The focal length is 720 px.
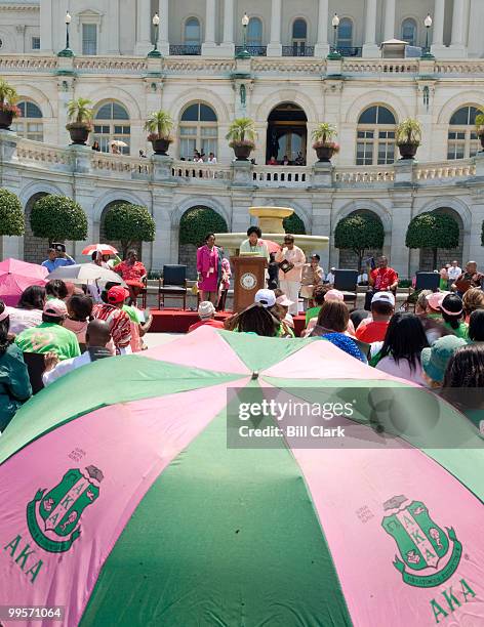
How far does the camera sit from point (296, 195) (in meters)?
31.2

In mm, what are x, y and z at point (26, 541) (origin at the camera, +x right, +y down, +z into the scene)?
(-891, 942, 2988)

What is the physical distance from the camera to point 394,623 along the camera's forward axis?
2648 mm

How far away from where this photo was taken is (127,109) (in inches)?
1597

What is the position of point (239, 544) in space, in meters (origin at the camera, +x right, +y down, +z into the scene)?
(-0.01, 0.85, 2.67)

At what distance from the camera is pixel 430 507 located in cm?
290

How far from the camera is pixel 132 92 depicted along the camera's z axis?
4016 cm

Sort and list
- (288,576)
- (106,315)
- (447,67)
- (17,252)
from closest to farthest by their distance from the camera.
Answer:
(288,576) → (106,315) → (17,252) → (447,67)

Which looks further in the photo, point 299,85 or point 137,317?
point 299,85

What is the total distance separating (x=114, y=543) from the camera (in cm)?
278

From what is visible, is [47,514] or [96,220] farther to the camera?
[96,220]

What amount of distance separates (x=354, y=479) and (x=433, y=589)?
493mm

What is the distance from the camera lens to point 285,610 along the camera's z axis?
2.61m

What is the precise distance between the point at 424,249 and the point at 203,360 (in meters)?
29.0

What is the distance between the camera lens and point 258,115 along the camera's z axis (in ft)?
133

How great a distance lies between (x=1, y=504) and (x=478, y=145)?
41.2 metres

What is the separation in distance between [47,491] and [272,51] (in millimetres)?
47941

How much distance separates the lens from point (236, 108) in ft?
131

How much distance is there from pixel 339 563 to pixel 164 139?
96.3ft

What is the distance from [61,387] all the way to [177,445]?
1142 mm

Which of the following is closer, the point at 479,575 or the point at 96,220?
the point at 479,575

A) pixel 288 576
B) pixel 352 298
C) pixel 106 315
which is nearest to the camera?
pixel 288 576

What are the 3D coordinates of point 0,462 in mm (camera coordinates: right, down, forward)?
(-1093, 675, 3275)
